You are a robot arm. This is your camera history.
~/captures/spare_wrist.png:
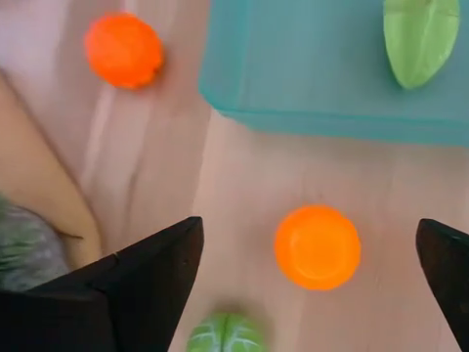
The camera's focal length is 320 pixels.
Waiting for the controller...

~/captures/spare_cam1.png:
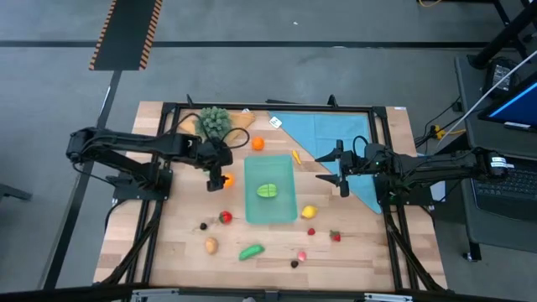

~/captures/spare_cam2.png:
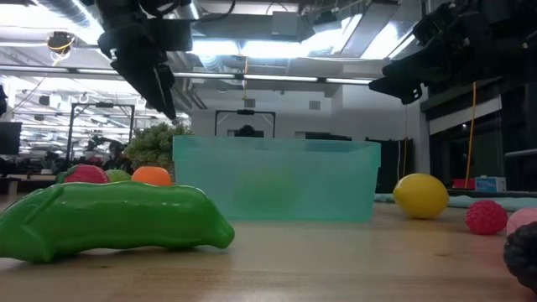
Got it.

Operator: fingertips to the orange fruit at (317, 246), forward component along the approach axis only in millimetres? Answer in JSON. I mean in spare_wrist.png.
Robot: {"estimate_mm": 57}
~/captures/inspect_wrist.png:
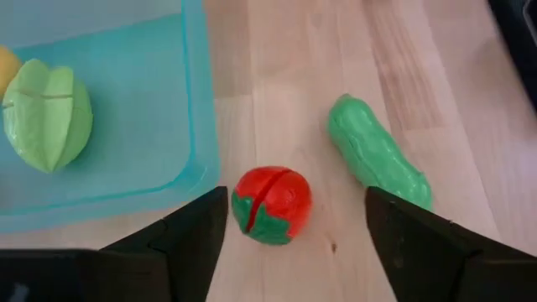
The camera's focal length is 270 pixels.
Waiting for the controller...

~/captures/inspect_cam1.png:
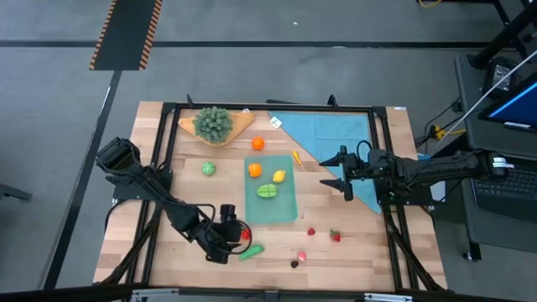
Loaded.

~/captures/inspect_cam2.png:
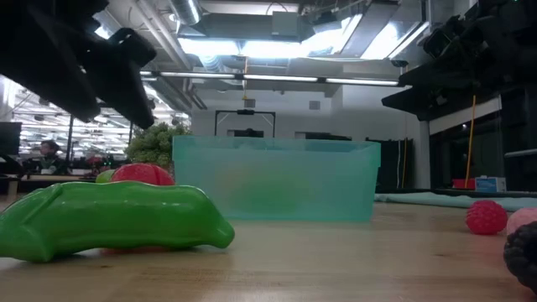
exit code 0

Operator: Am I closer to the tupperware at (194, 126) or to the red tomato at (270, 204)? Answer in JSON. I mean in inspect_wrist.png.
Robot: {"estimate": "red tomato"}
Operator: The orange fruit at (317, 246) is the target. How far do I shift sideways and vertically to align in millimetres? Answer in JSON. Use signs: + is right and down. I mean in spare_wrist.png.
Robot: {"right_mm": 11, "down_mm": 40}
